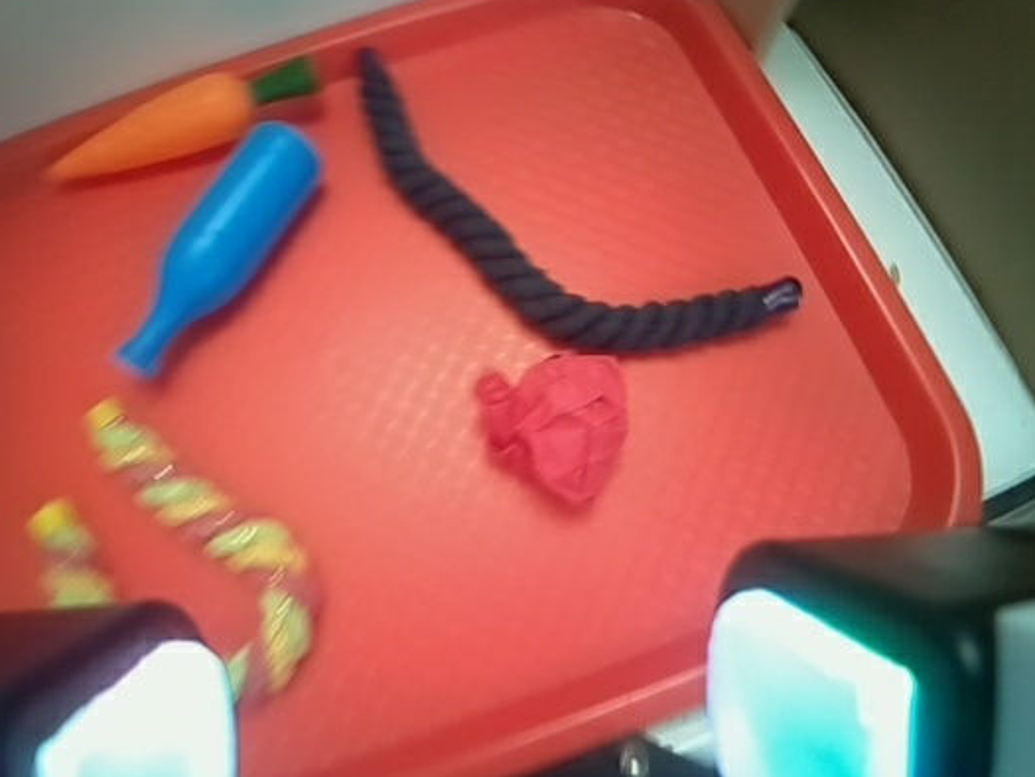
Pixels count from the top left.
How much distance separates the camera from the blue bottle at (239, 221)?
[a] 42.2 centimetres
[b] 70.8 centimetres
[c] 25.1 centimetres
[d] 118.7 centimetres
[c] 25.1 centimetres
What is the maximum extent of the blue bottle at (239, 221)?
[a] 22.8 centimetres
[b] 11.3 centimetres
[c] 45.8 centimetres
[b] 11.3 centimetres
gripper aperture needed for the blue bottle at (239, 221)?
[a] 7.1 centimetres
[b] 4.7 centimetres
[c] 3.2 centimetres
[c] 3.2 centimetres
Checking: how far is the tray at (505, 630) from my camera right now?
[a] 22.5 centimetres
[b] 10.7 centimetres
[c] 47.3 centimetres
[a] 22.5 centimetres
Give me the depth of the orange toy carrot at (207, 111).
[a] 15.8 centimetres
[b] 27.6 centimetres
[b] 27.6 centimetres
